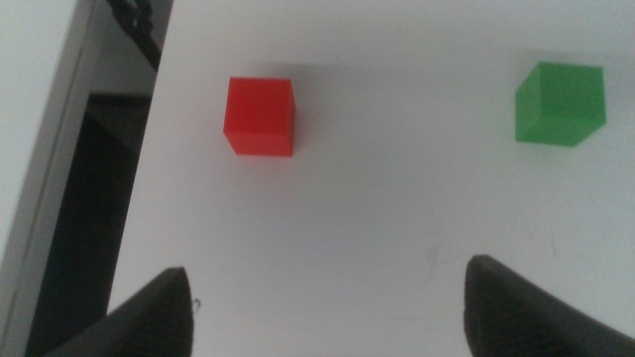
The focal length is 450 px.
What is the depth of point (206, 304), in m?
0.363
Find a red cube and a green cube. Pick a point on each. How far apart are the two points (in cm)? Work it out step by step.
Red cube: pixel (260, 115), depth ≈ 34.9 cm
Green cube: pixel (561, 102), depth ≈ 34.4 cm
Offset in the image plane ≈ 23.0 cm
Depth offset = 34.9 - 34.4 = 0.5 cm
Distance = √(offset in the image plane² + depth offset²) = √(23.0² + 0.5²) = 23.0 cm
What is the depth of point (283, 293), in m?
0.362
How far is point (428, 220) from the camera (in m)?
0.374
